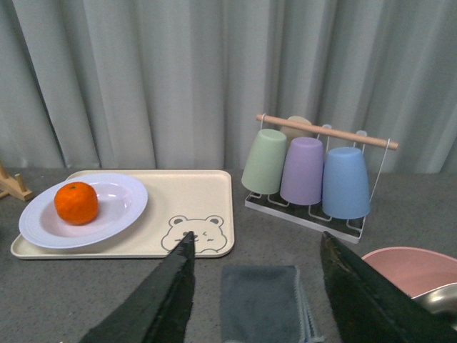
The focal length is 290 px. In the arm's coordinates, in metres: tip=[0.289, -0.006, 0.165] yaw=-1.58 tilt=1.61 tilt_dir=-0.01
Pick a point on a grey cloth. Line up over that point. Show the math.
Grey cloth: at (264, 303)
Where the gripper would land: below the image
Gap right in the image ≈ 0.039 m
Gap up in the image ≈ 0.188 m
Image right, in the arm's axes = (cos(yaw), sin(yaw)) = (cos(-1.58), sin(-1.58)) = (-0.009, -1.000)
Image up, in the arm's axes = (-sin(yaw), cos(yaw)) = (1.000, -0.009)
Move = gap right × image right + gap up × image up = 0.039 × (-0.009, -1.000) + 0.188 × (1.000, -0.009) = (0.188, -0.041) m
Target = tip + move = (0.289, -0.006) + (0.188, -0.041) = (0.477, -0.047) m
Distance to move = √(0.188² + (-0.041)²) = 0.192 m
Lined up already (within 0.02 m)? 0.192 ≥ 0.02, so no
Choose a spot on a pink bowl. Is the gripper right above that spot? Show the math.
Pink bowl: at (418, 271)
Where the gripper would land: below the image
Gap right in the image ≈ 0.241 m
Gap up in the image ≈ 0.193 m
Image right, in the arm's axes = (cos(yaw), sin(yaw)) = (cos(-1.58), sin(-1.58)) = (-0.009, -1.000)
Image up, in the arm's axes = (-sin(yaw), cos(yaw)) = (1.000, -0.009)
Move = gap right × image right + gap up × image up = 0.241 × (-0.009, -1.000) + 0.193 × (1.000, -0.009) = (0.191, -0.243) m
Target = tip + move = (0.289, -0.006) + (0.191, -0.243) = (0.480, -0.249) m
Distance to move = √(0.191² + (-0.243)²) = 0.309 m
Lined up (within 0.02 m)? 0.309 ≥ 0.02, so no
